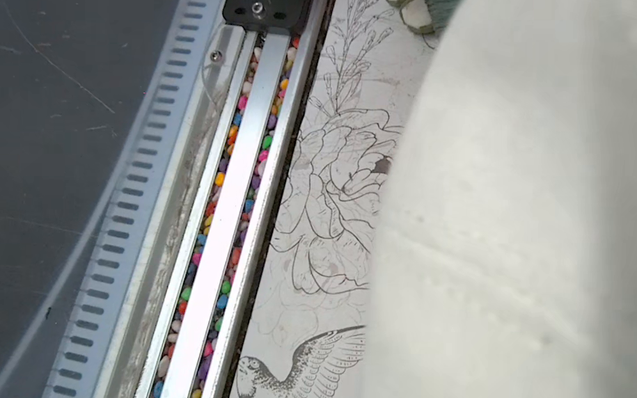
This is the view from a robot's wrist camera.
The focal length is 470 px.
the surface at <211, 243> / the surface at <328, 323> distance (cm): 11
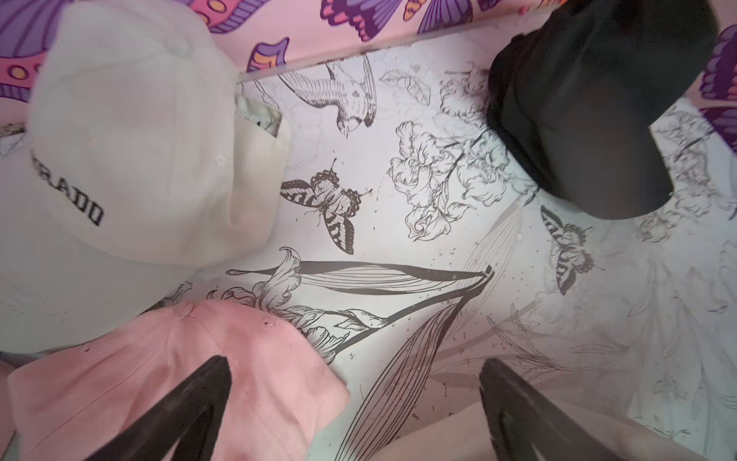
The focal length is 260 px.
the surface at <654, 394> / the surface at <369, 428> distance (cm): 28
